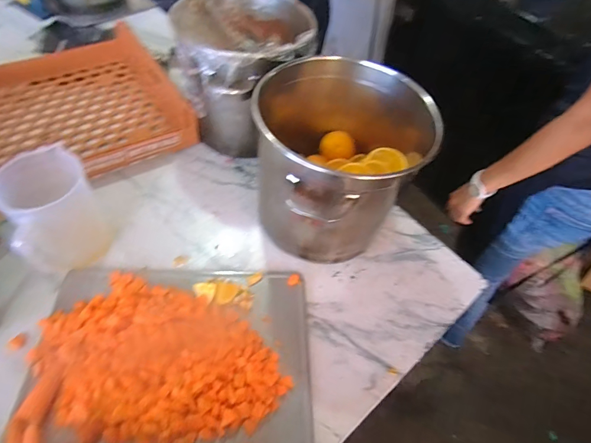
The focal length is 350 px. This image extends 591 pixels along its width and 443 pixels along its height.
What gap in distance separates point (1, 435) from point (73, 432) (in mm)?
112

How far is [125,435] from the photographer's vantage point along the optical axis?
0.507m

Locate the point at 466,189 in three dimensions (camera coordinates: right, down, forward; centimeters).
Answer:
(39.4, -7.6, 81.3)

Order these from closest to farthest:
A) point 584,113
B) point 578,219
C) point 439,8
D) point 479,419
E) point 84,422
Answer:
point 84,422
point 584,113
point 578,219
point 479,419
point 439,8

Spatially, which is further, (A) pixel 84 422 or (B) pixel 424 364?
(B) pixel 424 364

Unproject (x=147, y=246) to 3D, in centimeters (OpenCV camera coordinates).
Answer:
(-31.8, 5.2, 72.8)

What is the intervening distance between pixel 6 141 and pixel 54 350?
0.614 m

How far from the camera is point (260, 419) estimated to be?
1.797 ft

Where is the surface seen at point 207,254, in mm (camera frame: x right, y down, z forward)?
(-185, 69, 719)

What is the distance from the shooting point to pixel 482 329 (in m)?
1.482

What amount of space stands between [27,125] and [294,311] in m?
0.872

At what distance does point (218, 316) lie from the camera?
0.622 metres

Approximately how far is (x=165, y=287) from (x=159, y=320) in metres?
0.074

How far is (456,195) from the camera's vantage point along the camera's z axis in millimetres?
848

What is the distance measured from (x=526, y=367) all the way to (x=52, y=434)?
1503 mm

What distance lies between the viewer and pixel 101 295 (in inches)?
24.55

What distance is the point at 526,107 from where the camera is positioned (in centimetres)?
138.9

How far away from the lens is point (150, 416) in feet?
1.689

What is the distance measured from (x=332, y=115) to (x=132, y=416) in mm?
638

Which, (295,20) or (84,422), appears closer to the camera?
(84,422)

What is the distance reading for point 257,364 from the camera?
579 millimetres

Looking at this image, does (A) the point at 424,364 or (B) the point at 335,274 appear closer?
(B) the point at 335,274

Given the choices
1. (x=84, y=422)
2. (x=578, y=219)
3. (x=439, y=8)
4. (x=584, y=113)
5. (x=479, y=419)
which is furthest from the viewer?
(x=439, y=8)
